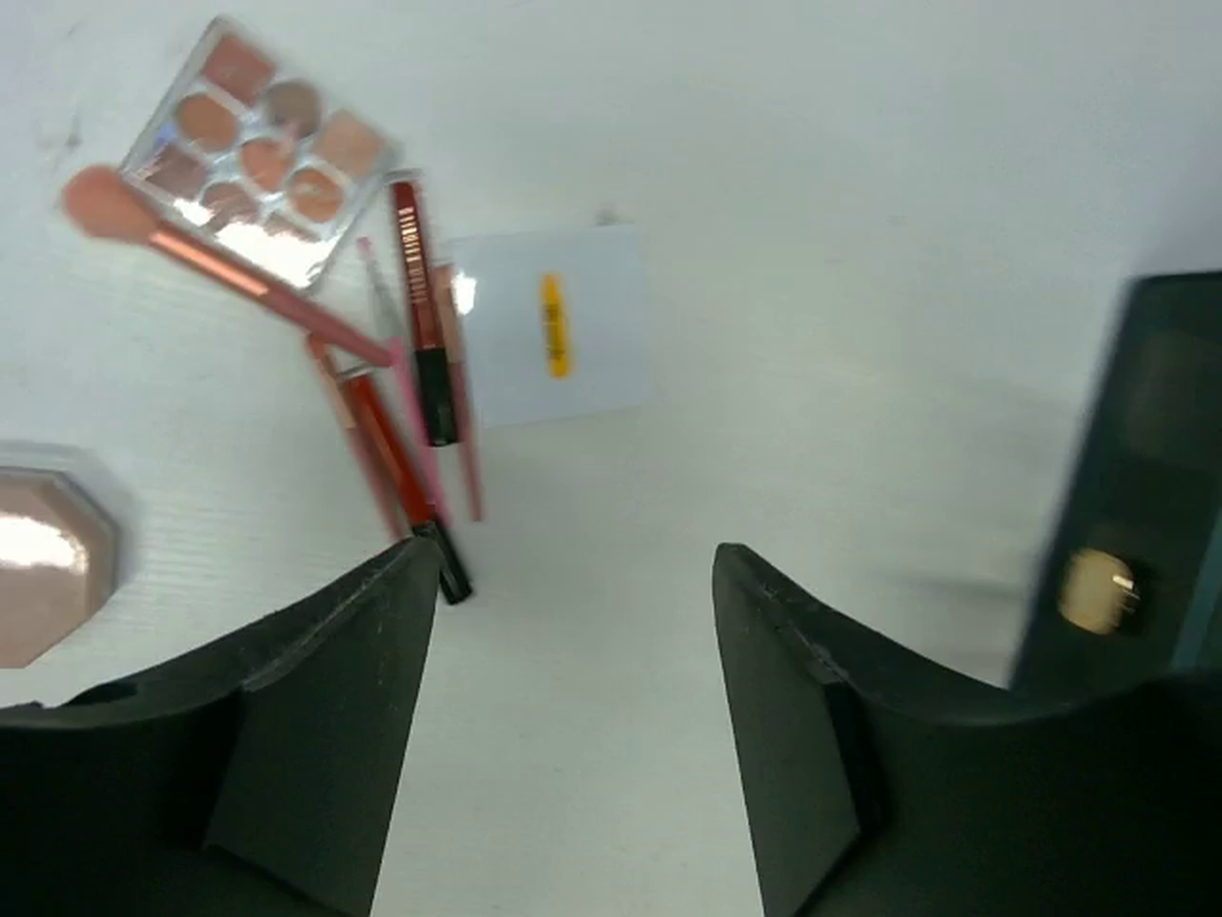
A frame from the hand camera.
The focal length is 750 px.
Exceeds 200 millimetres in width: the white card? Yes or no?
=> No
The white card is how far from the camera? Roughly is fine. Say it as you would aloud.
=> Two hundred ninety-eight millimetres
